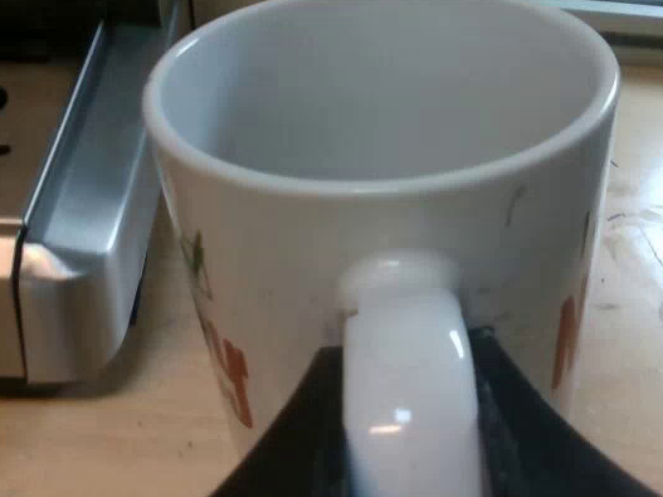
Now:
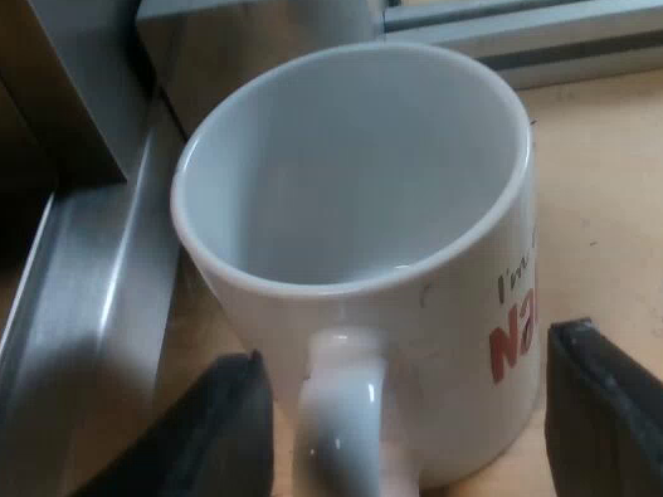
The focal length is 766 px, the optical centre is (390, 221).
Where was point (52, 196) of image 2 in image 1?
[101, 24]
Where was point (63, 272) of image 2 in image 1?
[113, 79]
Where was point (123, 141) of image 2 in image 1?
out of view
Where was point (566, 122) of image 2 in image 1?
hidden
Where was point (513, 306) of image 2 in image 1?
moved
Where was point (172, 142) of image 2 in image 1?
[187, 16]
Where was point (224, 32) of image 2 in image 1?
out of view
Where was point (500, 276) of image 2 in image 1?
moved
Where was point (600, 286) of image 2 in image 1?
hidden
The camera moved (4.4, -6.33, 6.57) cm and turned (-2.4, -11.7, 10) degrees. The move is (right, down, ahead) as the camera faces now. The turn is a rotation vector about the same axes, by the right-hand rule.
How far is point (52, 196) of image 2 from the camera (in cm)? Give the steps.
Same point in image 1: (101, 24)
Lens distortion: small
Without the rotation = (101, 24) rotated by (2.4, 11.7, -10) degrees = (236, 40)
Parallax in x = 236 - 52 = 184 px
Pixels from centre = 236 - 390 = -154 px
Depth = (focal length * move right - pixels from centre * move ahead) / parallax = (766 * 4.4 - (-154) * 6.57) / 184 = (3370.4 - (-1011.78)) / 184 = 4382.18 / 184 = 23.8 cm
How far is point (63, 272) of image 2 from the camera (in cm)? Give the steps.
Same point in image 1: (113, 79)
Lens distortion: small
Without the rotation = (113, 79) rotated by (2.4, 11.7, -10) degrees = (256, 89)
Parallax in x = 256 - 63 = 193 px
Pixels from centre = 256 - 390 = -134 px
Depth = (focal length * move right - pixels from centre * move ahead) / parallax = (766 * 4.4 - (-134) * 6.57) / 193 = (3370.4 - (-880.38)) / 193 = 4250.78 / 193 = 22.0 cm
